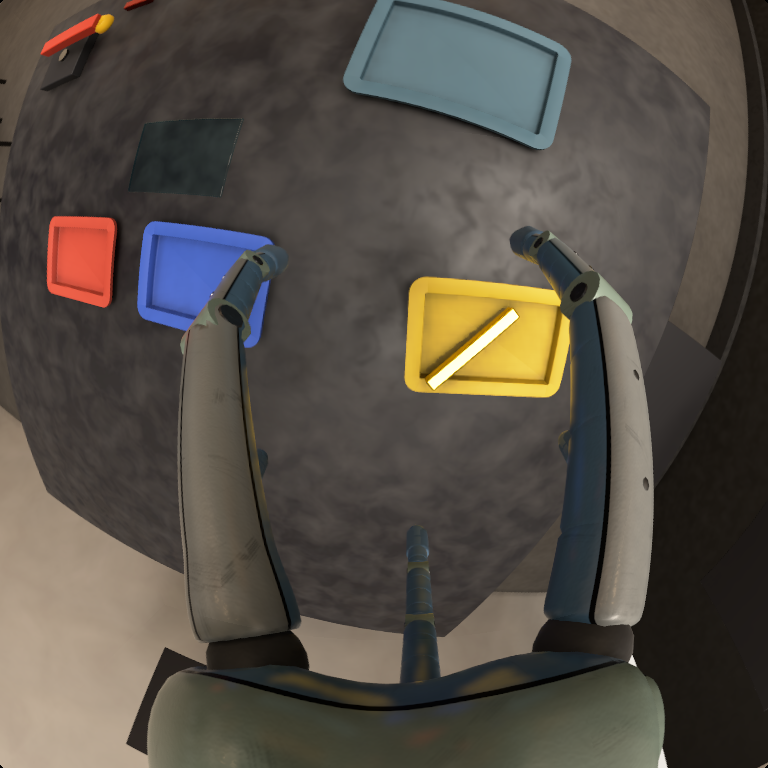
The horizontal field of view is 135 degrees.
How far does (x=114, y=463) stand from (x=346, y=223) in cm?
49.0

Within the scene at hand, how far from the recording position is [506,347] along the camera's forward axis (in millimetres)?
283

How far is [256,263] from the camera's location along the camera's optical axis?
106mm

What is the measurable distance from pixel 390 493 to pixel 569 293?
12.99 inches

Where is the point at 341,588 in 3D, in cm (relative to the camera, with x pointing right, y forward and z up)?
(-6.9, 45.5, -33.2)

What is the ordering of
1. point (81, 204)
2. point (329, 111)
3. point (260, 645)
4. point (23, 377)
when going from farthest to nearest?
point (23, 377), point (81, 204), point (329, 111), point (260, 645)

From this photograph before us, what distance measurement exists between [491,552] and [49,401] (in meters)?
0.76

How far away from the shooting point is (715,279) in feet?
2.88

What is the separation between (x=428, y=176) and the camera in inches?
9.04

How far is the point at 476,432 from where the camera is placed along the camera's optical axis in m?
0.32

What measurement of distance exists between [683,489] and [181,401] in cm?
180.0

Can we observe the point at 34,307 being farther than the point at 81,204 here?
Yes

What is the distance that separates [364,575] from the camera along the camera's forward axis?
1.426 ft

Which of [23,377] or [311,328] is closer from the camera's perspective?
[311,328]

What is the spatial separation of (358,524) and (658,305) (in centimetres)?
43.9

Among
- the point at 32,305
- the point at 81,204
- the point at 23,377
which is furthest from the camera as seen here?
the point at 23,377

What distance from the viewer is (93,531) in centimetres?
118.2

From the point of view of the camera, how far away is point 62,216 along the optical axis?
0.727ft

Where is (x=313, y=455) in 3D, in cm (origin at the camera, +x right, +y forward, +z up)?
(-7.7, 34.4, -7.8)

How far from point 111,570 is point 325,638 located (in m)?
1.16

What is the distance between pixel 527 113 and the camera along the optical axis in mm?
194

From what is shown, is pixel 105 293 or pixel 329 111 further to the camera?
pixel 105 293

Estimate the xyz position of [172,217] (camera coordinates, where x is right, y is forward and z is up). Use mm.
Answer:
(-208, 244, 164)
